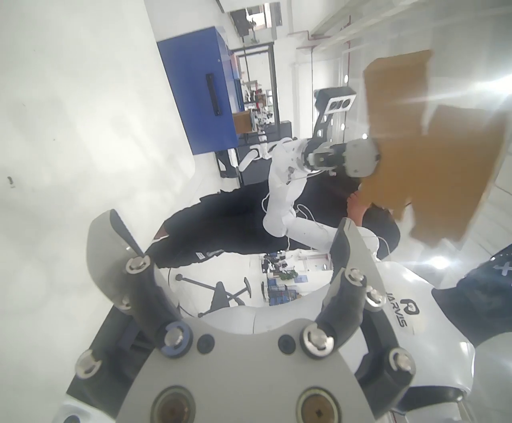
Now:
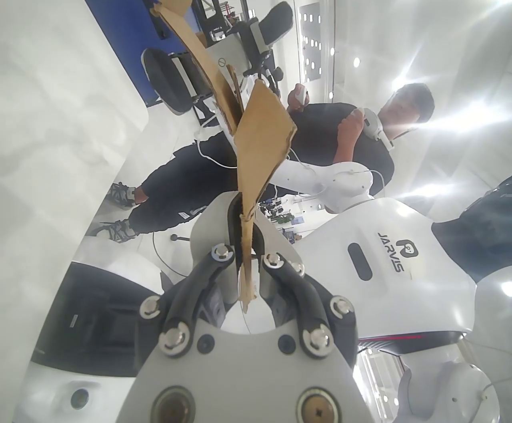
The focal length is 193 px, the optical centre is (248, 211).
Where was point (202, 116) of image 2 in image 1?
[223, 168]
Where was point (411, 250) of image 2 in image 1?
[413, 309]
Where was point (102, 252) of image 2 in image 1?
hidden
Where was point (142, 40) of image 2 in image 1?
[201, 113]
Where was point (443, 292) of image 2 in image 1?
[441, 349]
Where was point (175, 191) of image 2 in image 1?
[196, 232]
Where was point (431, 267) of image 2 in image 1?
[431, 326]
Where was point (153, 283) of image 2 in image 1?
hidden
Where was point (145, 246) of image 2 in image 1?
hidden
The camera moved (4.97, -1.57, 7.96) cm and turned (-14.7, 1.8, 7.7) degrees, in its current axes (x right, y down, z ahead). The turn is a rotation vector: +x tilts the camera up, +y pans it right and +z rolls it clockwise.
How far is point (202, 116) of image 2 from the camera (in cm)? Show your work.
In image 1: (223, 168)
Lens distortion: small
Corrected for the turn = (223, 168) rotated by (14.7, -1.8, -7.7) degrees = (204, 116)
Disparity in x = 204 − 202 = 2 px, too small to triangulate
Depth ≈ 343.0 cm
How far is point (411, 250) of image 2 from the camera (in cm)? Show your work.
In image 1: (413, 309)
Lens distortion: too large to triangulate
Depth ≈ 30.4 cm
